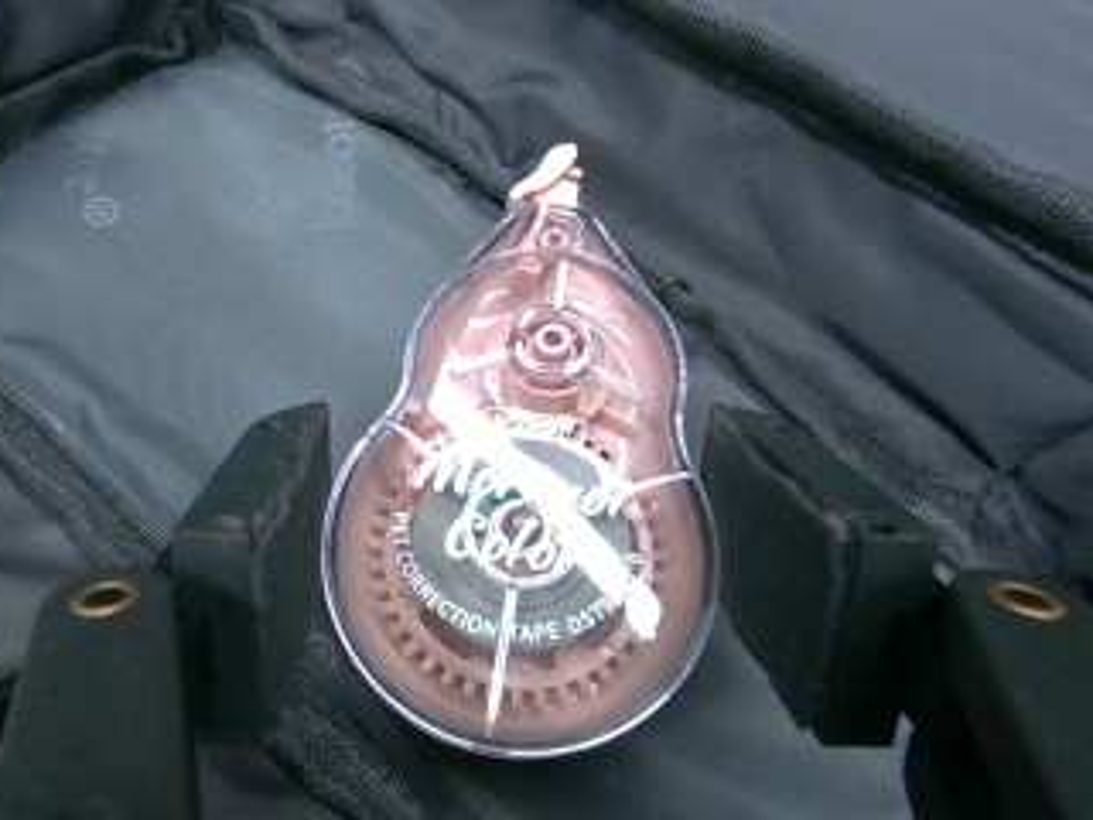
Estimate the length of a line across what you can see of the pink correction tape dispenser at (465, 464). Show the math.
Actual size: about 4.2 cm
Edge pixels: (340, 485), (680, 430)
Apparent size = sqrt((680 - 340)^2 + (485 - 430)^2) = 344 px
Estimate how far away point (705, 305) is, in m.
0.130
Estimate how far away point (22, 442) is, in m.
0.118
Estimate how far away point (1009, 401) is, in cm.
10.9
